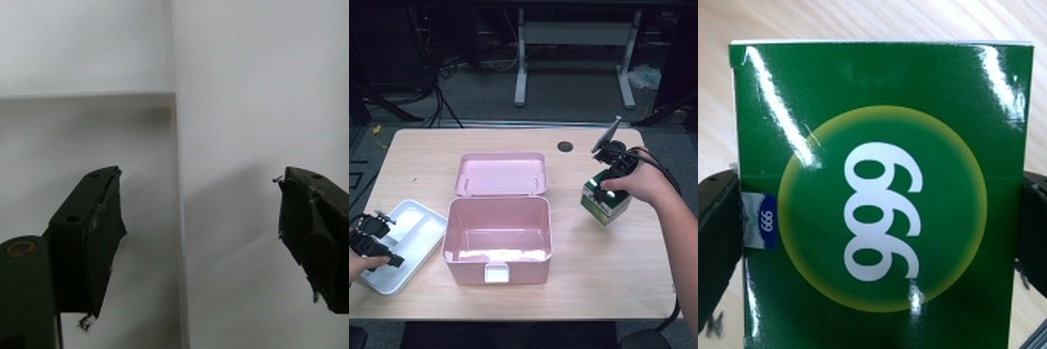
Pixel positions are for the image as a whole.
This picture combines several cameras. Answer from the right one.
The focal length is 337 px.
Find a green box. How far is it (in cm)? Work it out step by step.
Position in the image: (880, 132)
Opposite edges: (771, 195), (1018, 195)
Size in pixels = 1018 − 771 = 247 px
Real size ≈ 6.3 cm
Distance = focal length × real size / size in pixels = 337 × 6.3 / 247 = 8.6 cm
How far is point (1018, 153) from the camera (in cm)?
8.3
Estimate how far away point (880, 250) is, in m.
0.088
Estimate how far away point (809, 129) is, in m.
0.084
